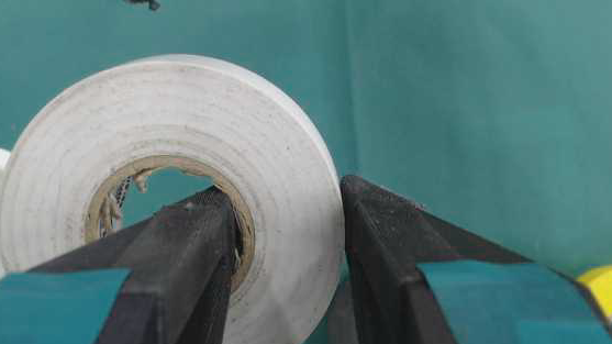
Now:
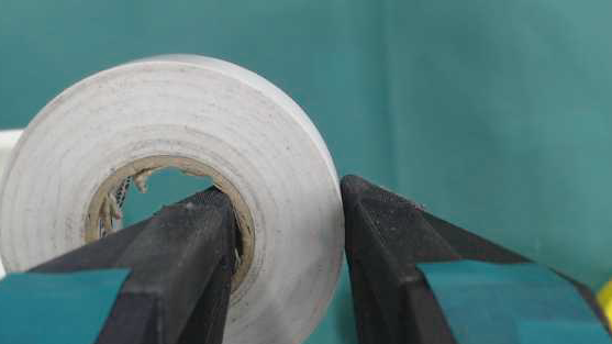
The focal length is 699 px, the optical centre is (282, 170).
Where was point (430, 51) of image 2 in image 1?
[393, 52]
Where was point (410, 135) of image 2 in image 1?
[375, 137]
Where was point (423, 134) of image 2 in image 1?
[388, 135]
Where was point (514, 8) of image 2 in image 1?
[477, 7]
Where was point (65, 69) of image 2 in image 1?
[29, 77]
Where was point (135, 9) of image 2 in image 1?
[99, 15]
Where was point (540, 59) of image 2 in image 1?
[503, 58]
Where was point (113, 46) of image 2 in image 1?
[77, 53]
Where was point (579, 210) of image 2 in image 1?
[545, 208]
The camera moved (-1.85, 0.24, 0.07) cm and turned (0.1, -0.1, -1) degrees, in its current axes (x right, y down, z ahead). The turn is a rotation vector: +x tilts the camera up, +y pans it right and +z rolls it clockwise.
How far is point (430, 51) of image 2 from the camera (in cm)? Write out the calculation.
Same point in image 1: (393, 52)
Lens distortion: small
Without the rotation = (393, 52) rotated by (-0.1, 0.1, 1) degrees = (396, 55)
Shift in x = 396 − 430 = -34 px
Pixels from centre = 396 − 282 = 114 px
Depth = (focal length × move right − pixels from centre × move ahead) / shift = (699 × (-1.85) − 114 × 0.07) / (-34) = (-1293.15 − 7.98) / (-34) = -1301.13 / (-34) = 38.3 cm
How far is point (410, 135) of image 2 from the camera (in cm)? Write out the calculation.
Same point in image 1: (375, 137)
Lens distortion: small
Without the rotation = (375, 137) rotated by (-0.1, 0.1, 1) degrees = (377, 140)
Shift in x = 377 − 410 = -33 px
Pixels from centre = 377 − 282 = 95 px
Depth = (focal length × move right − pixels from centre × move ahead) / shift = (699 × (-1.85) − 95 × 0.07) / (-33) = (-1293.15 − 6.65) / (-33) = -1299.8 / (-33) = 39.4 cm
